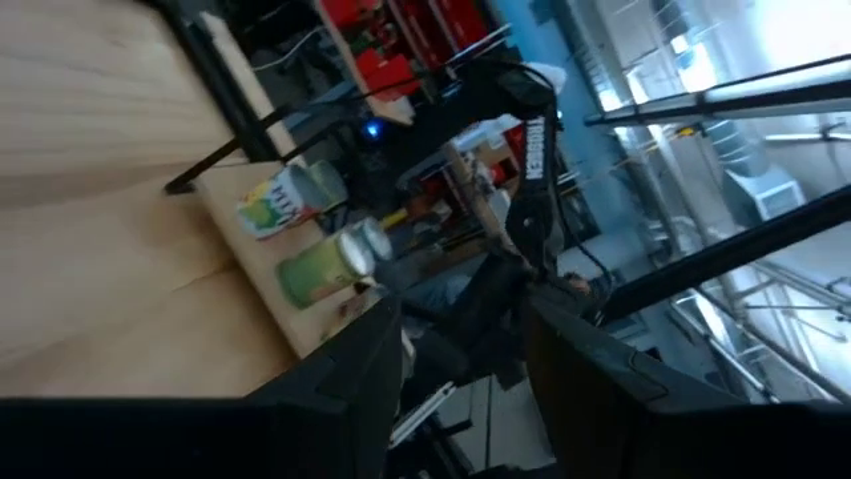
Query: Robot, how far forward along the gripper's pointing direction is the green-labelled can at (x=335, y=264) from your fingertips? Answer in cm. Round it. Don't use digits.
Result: Thirty-eight centimetres.
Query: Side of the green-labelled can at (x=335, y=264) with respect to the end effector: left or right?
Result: Left.
